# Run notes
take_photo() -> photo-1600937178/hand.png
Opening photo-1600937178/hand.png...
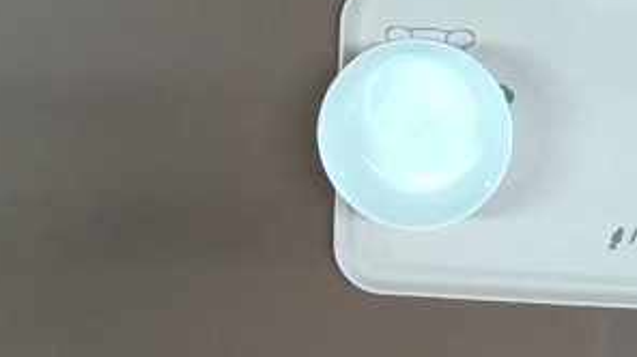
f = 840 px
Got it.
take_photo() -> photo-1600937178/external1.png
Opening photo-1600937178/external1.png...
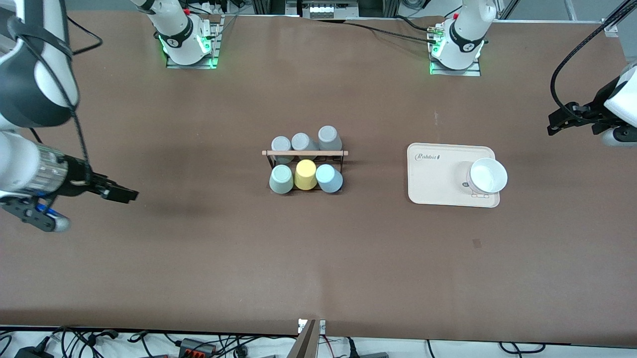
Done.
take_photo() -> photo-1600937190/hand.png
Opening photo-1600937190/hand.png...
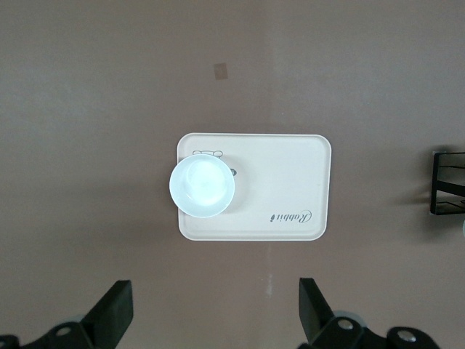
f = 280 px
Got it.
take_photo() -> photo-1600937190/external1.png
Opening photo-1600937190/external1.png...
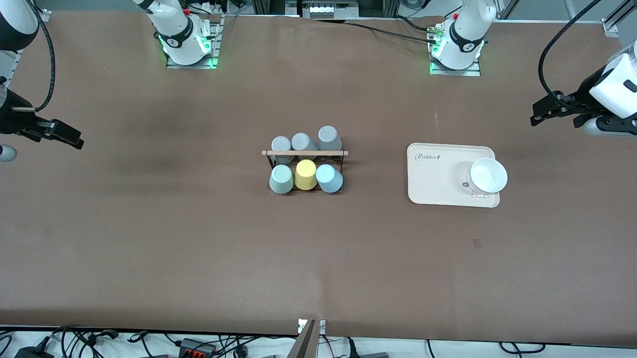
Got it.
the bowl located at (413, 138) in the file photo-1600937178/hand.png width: 5 inches
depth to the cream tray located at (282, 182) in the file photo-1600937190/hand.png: 23 inches
